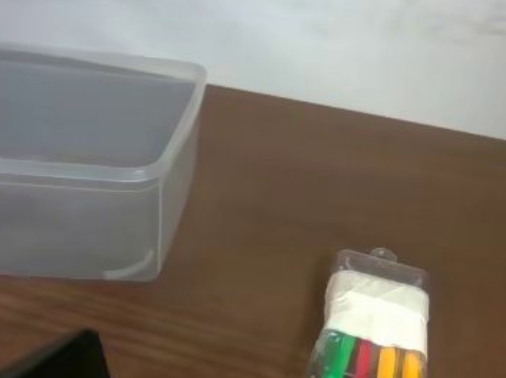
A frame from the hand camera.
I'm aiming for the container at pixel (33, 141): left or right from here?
For the container at pixel (33, 141), it's left.

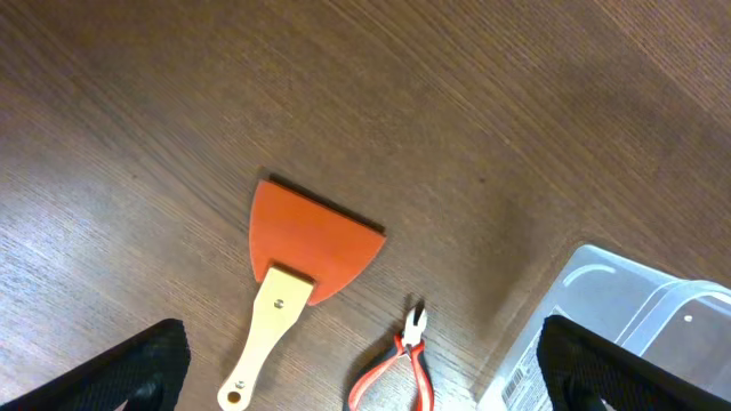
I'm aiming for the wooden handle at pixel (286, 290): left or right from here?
For the wooden handle at pixel (286, 290), it's left.

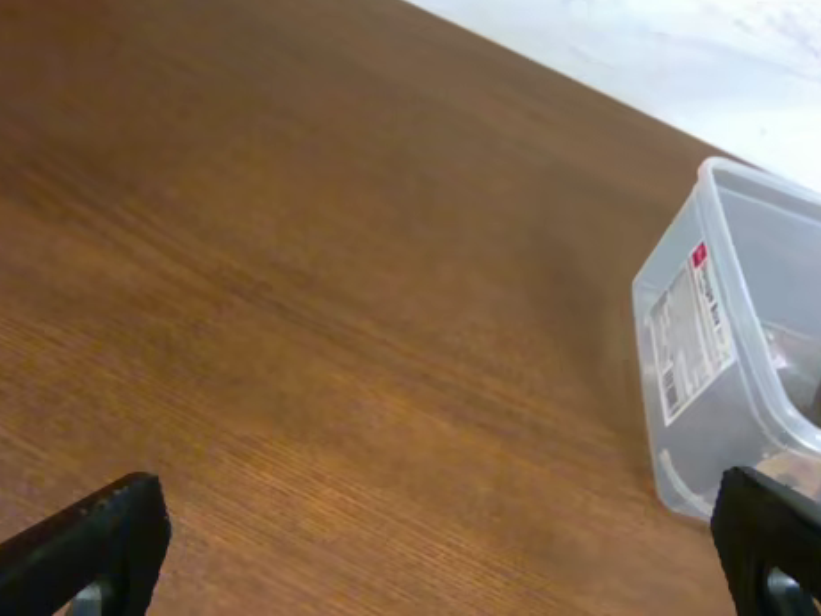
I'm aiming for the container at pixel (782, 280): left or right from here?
For the container at pixel (782, 280), it's right.

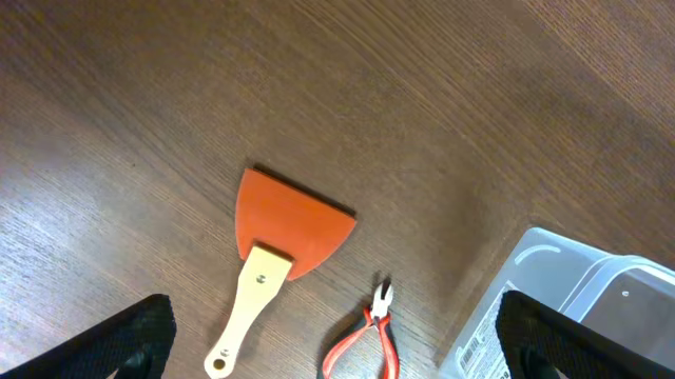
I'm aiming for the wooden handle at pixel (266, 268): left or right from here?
For the wooden handle at pixel (266, 268), it's left.

